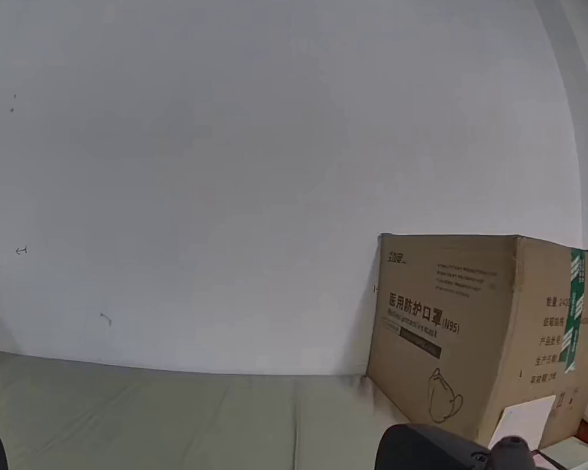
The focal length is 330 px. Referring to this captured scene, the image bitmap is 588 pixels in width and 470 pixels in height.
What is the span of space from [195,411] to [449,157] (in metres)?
1.229

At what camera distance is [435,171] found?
47.27 inches

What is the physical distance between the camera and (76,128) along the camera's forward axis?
3.016ft

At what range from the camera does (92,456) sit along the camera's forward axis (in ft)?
1.473

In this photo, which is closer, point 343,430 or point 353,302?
point 343,430

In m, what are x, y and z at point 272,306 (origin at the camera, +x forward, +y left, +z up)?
(1.063, 0.066, -0.230)

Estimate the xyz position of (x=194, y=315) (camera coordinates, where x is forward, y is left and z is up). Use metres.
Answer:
(1.003, 0.314, -0.259)

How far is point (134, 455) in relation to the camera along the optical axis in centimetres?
49.2

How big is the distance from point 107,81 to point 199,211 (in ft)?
1.888

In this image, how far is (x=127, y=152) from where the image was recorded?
96.1 cm

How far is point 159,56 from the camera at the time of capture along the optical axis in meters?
0.989

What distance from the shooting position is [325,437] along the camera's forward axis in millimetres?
683

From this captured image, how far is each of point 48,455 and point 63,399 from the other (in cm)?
25.2

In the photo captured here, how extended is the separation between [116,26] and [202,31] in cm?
32.4

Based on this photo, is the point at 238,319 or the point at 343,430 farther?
the point at 238,319

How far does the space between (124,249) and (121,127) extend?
0.416 metres

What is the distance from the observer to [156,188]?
3.223ft

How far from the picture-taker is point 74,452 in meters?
0.442

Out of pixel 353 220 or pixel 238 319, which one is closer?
pixel 238 319

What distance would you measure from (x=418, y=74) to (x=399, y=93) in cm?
14.6

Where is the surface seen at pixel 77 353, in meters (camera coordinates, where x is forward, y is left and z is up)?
(0.902, 0.726, -0.406)
